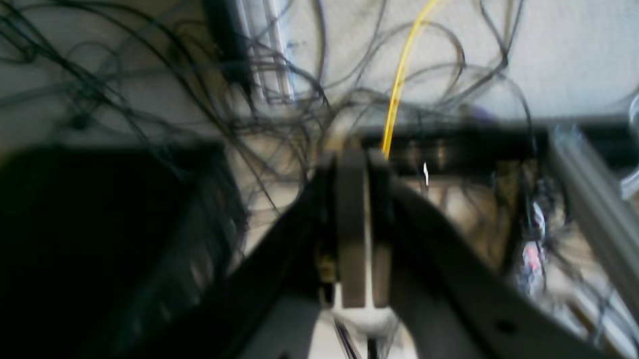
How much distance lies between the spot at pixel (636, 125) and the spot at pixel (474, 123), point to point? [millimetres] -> 296 mm.
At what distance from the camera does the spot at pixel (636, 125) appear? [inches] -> 24.5 in.
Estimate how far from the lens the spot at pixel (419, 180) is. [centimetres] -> 73.1 cm.
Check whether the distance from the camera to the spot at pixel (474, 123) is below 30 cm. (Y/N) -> N.
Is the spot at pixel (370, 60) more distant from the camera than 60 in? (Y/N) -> N.
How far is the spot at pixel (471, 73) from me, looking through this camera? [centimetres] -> 62.8 cm.
